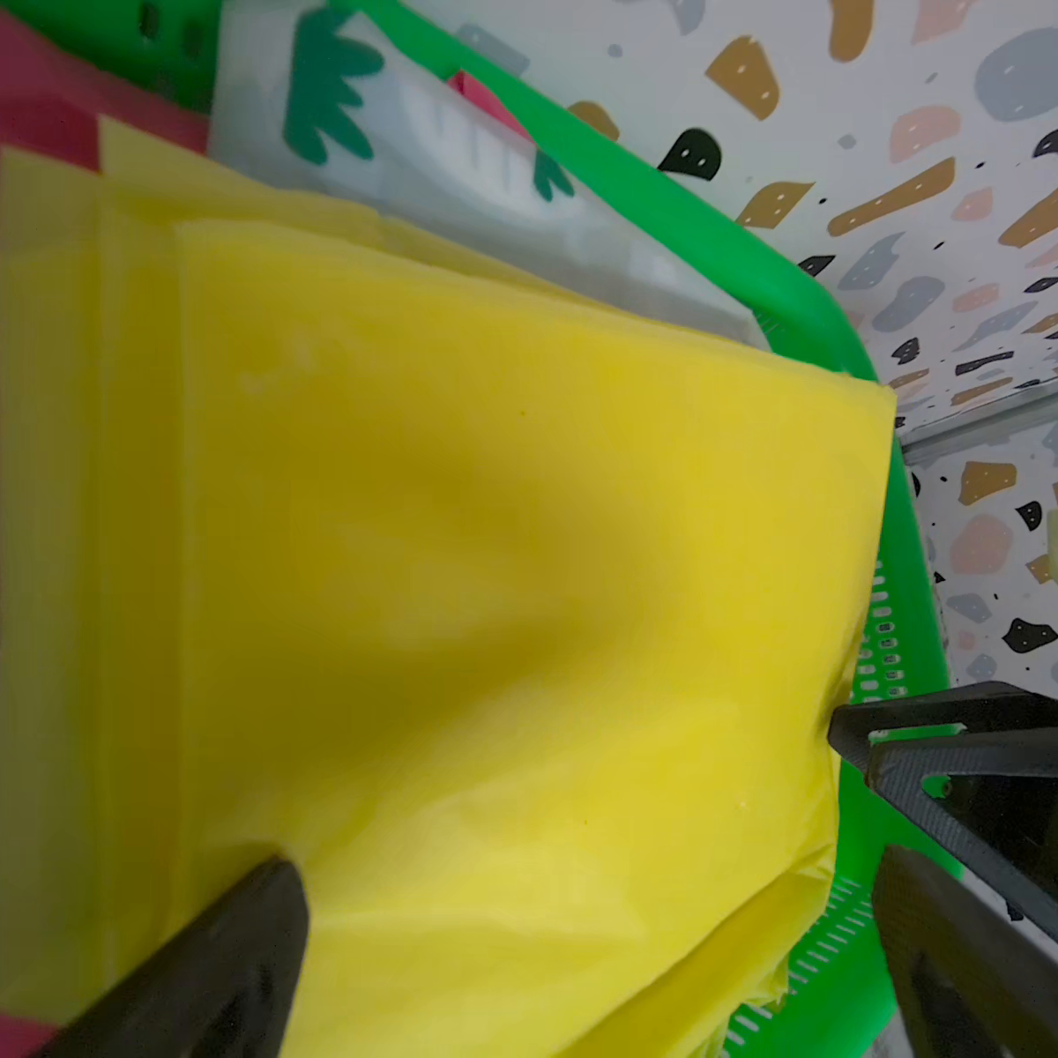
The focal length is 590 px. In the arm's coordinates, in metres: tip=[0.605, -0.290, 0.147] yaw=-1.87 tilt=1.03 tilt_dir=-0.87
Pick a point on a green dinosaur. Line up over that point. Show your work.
Green dinosaur: pixel (328, 60)
Spot straight below the gripper: (494, 863)
Gap right in the picture ≈ -0.058 m
Gap up in the picture ≈ 0.126 m
Picture right, in the arm's axes = (cos(yaw), sin(yaw)) = (cos(-1.87), sin(-1.87)) = (-0.295, -0.956)
Picture up, in the arm's axes = (-sin(yaw), cos(yaw)) = (0.956, -0.295)
Move = gap right · picture right + gap up · picture up = -0.058 · (-0.295, -0.956) + 0.126 · (0.956, -0.295) = (0.138, 0.018) m
Target = tip + move = (0.605, -0.290) + (0.138, 0.018) = (0.743, -0.272) m
Length of the move = √(0.138² + 0.018²) = 0.139 m
Lined up already (within 0.02 m)? 0.139 ≥ 0.02, so no
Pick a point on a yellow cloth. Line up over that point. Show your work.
Yellow cloth: pixel (434, 585)
Spot straight below the gripper: (494, 863)
Gap right in the picture ≈ -0.023 m
Gap up in the picture ≈ 0.045 m
Picture right, in the arm's axes = (cos(yaw), sin(yaw)) = (cos(-1.87), sin(-1.87)) = (-0.295, -0.956)
Picture up, in the arm's axes = (-sin(yaw), cos(yaw)) = (0.956, -0.295)
Move = gap right · picture right + gap up · picture up = -0.023 · (-0.295, -0.956) + 0.045 · (0.956, -0.295) = (0.050, 0.009) m
Target = tip + move = (0.605, -0.290) + (0.050, 0.009) = (0.655, -0.281) m
Length of the move = √(0.050² + 0.009²) = 0.051 m
Lined up already (within 0.02 m)? 0.051 ≥ 0.02, so no
